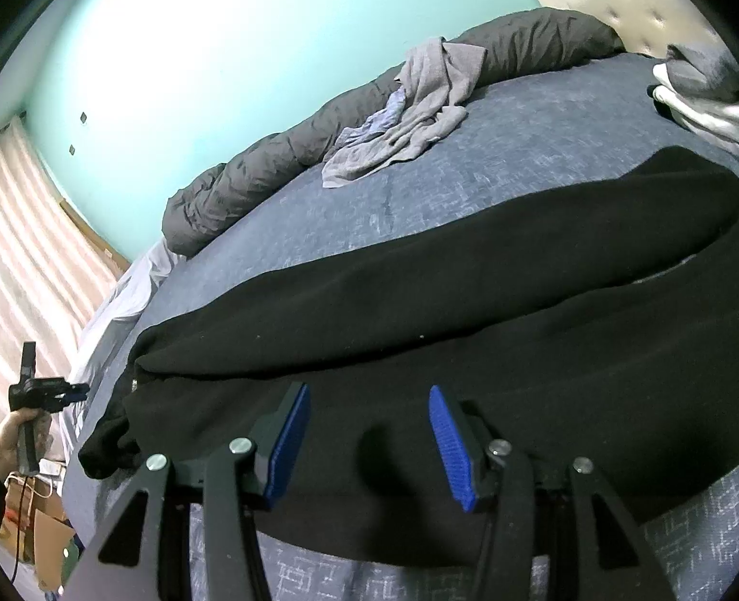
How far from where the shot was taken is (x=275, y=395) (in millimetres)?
219

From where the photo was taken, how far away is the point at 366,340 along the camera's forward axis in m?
0.193

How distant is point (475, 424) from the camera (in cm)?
8.4

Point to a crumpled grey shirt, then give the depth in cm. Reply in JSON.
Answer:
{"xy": [410, 125], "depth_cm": 55.7}

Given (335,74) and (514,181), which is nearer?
(514,181)

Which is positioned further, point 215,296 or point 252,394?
point 215,296

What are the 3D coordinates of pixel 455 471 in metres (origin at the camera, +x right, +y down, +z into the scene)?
(0.026, 0.050, 0.074)

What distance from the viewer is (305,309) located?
0.223 m

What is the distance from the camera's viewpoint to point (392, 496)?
4.65 inches

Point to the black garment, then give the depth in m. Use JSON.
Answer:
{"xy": [467, 322], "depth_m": 0.171}

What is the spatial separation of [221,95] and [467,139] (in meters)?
1.050

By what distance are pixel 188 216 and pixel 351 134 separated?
682 mm

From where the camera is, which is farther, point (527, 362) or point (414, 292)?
point (414, 292)

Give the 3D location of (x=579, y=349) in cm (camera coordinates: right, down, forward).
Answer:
(11.4, 2.5, 12.8)

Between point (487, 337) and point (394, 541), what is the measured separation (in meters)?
0.125

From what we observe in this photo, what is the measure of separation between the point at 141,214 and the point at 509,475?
1809 mm

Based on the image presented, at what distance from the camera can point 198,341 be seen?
10.82 inches

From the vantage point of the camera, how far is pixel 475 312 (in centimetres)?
16.9

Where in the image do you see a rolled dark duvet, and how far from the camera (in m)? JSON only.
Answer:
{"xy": [285, 163], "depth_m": 0.815}

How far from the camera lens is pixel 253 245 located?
0.553 metres

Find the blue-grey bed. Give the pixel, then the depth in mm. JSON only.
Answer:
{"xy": [467, 187], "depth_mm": 314}
